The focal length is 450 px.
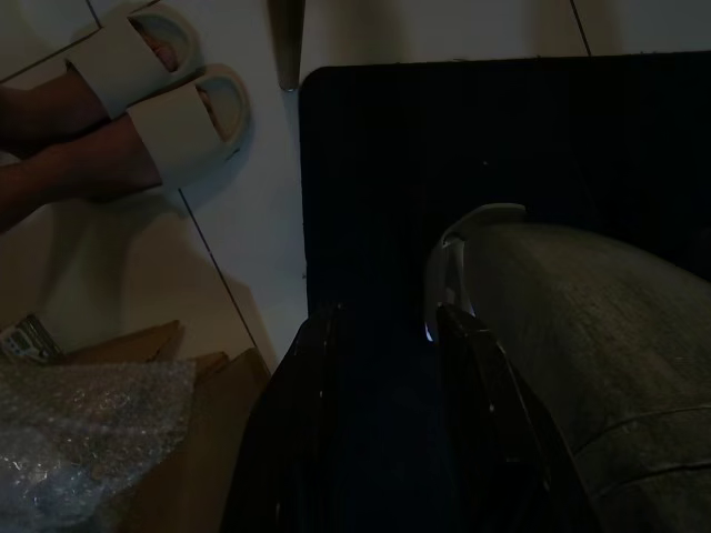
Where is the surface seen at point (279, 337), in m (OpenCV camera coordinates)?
(-0.116, 0.107, 0.665)

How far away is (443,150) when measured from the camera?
0.632 metres

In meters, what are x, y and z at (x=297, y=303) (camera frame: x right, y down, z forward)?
(-0.088, 0.058, 0.656)

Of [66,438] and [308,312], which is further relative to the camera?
[308,312]

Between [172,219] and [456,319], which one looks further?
[172,219]

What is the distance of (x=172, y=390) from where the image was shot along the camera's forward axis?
0.421 m

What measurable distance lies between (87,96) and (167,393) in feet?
1.225

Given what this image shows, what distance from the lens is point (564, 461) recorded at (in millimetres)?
67

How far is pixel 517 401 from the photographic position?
0.243 ft

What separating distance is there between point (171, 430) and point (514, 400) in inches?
15.29

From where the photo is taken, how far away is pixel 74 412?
36.9cm

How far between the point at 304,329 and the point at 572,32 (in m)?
0.701

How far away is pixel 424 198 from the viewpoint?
62.6 cm

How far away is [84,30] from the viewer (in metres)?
0.585

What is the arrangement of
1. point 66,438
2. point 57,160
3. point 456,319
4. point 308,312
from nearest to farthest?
1. point 456,319
2. point 66,438
3. point 57,160
4. point 308,312

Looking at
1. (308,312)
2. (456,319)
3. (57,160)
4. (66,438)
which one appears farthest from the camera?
(308,312)

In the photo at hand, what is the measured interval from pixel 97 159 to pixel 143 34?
0.168m

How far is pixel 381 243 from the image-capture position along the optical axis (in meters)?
0.637

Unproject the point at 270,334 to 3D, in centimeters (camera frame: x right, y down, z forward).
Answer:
(-12.9, 10.4, 66.5)

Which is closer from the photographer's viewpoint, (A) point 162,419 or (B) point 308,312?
(A) point 162,419

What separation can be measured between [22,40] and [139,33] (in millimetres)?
178

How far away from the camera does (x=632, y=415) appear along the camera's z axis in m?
0.097

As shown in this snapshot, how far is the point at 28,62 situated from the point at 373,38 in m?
0.460
